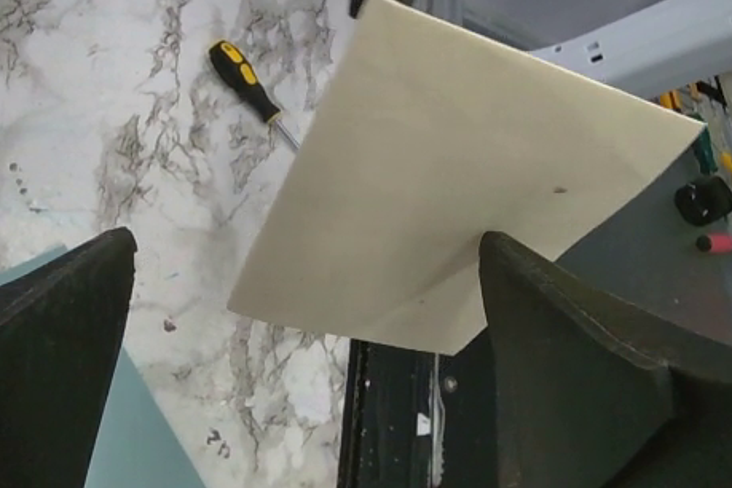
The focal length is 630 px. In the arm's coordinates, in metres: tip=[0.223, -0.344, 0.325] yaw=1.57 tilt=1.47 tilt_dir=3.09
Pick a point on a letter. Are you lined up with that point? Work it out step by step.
Letter: at (456, 192)
Where the gripper would land if lowered vertically: (305, 246)
Gap right in the image ~ 0.025 m
Gap up in the image ~ 0.006 m
Image right, in the arm's axes = (cos(yaw), sin(yaw)) = (cos(1.57), sin(1.57)) = (0.001, 1.000)
Image up, in the arm's axes = (-sin(yaw), cos(yaw)) = (-1.000, 0.001)
Move = gap right * image right + gap up * image up = 0.025 * (0.001, 1.000) + 0.006 * (-1.000, 0.001) = (-0.006, 0.025) m
New position = tip + move = (0.223, -0.344) + (-0.006, 0.025) = (0.217, -0.319) m
Distance to move = sqrt((-0.006)**2 + 0.025**2) = 0.026 m
Lined up (within 0.02 m)? 0.026 >= 0.02, so no
